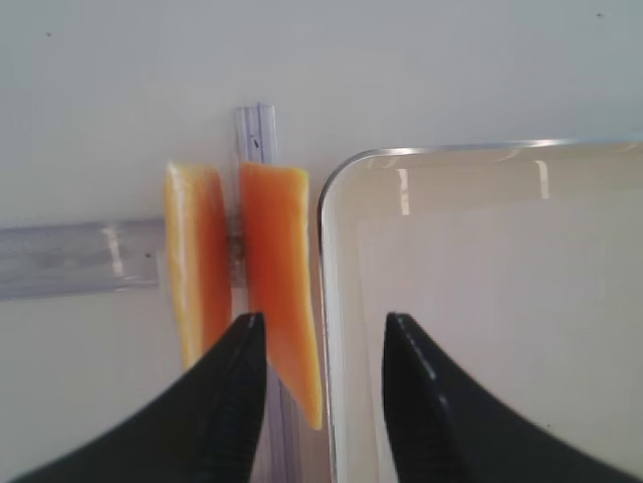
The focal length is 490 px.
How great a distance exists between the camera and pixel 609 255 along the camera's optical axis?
25.9cm

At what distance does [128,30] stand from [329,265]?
0.14 m

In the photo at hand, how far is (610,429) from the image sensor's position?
27.6 centimetres

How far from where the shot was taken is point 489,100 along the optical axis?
0.24 meters

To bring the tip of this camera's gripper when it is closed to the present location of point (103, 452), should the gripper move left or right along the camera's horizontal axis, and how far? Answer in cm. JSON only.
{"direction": "left", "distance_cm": 2.9}

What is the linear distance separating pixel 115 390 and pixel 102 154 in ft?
0.39

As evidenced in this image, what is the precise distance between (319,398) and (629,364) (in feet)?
0.67

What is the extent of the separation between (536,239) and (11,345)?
268mm

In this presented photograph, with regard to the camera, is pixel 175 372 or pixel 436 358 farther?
pixel 175 372

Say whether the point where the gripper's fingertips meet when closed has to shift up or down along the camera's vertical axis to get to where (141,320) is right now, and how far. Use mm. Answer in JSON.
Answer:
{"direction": "down", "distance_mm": 22}

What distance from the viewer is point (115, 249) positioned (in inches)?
9.46

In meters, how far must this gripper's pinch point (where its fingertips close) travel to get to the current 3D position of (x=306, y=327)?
0.03

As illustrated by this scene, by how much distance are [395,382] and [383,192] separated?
151 mm

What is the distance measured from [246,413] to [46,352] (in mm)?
198

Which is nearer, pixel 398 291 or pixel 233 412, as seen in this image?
pixel 233 412

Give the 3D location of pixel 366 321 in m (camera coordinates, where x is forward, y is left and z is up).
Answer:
(0.256, -0.023, -0.053)

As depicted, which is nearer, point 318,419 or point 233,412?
point 233,412

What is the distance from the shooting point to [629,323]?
26.6cm

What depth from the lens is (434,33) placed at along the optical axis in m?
0.24

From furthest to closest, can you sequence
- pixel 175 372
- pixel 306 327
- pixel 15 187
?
pixel 175 372 > pixel 15 187 > pixel 306 327

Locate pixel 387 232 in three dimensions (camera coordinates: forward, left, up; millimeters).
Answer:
(250, -33, -7)

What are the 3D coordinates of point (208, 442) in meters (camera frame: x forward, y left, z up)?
(0.067, 0.015, -0.030)

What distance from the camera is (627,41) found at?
24.2 centimetres

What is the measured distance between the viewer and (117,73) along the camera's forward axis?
228 mm

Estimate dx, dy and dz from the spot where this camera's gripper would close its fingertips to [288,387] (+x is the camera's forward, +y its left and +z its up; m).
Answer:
(0.057, 0.013, -0.033)

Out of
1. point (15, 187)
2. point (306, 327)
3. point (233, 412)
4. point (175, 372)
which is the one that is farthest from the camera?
point (175, 372)

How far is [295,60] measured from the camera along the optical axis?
0.23 metres
